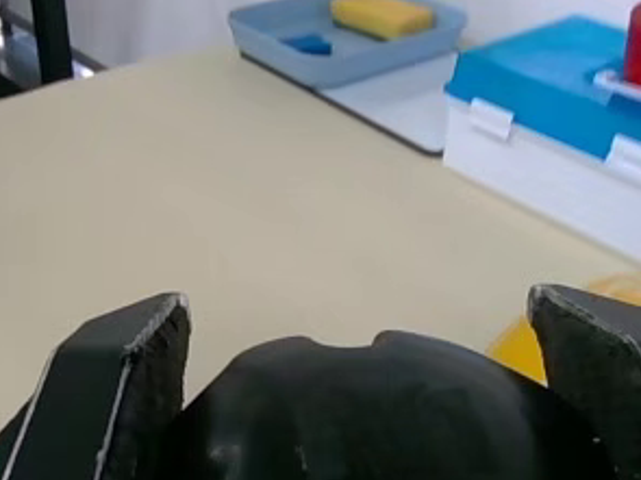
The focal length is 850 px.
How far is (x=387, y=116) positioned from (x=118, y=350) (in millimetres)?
756

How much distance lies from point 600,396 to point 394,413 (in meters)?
0.020

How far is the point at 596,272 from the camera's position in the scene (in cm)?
61.9

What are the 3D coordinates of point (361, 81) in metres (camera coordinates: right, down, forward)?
(0.040, -0.161, 0.877)

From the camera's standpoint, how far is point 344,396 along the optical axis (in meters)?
0.077

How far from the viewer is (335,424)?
73 millimetres

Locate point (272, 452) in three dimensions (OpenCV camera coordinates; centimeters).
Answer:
(-0.4, 1.8, 7.1)

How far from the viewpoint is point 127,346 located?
0.077 metres

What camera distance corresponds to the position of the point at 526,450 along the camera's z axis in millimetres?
75

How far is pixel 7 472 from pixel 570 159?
0.617m

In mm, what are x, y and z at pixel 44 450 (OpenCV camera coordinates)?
(-21, 16, 64)

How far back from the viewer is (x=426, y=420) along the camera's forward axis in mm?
75

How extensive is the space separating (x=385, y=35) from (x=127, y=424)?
90.2 centimetres

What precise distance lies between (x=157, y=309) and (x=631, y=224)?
1.919 ft

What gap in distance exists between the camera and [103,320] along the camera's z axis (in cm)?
8.5

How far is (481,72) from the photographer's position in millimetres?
679

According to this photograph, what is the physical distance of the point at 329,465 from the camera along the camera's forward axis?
2.74 inches
